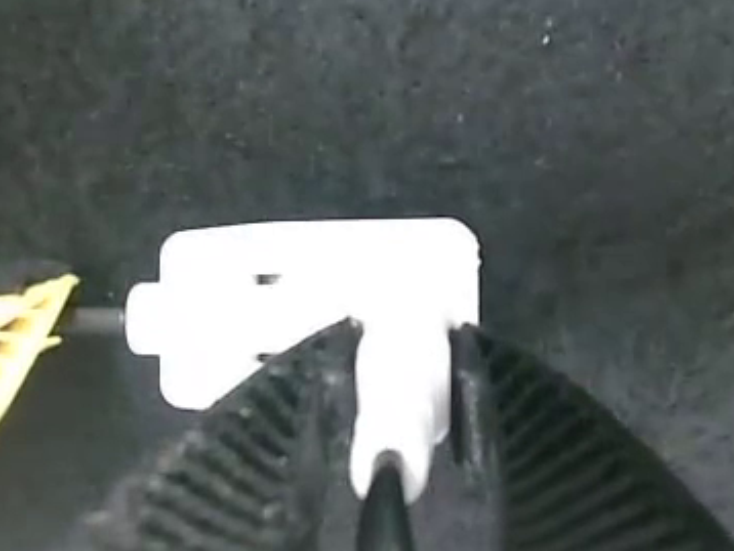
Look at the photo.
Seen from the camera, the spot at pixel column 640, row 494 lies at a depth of 9.6 centimeters.
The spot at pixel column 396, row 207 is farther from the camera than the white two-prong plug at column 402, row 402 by 2.4 centimeters.
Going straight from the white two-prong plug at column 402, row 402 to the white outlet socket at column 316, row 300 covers 2.7 centimeters.
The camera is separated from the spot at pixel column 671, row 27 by 12.7 centimeters.
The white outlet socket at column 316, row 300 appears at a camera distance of 14.7 centimeters.
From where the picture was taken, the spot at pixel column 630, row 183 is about 14.3 centimeters away.
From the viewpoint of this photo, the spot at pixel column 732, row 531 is 18.5 centimeters away.
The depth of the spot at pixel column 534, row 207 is 14.8 centimeters.
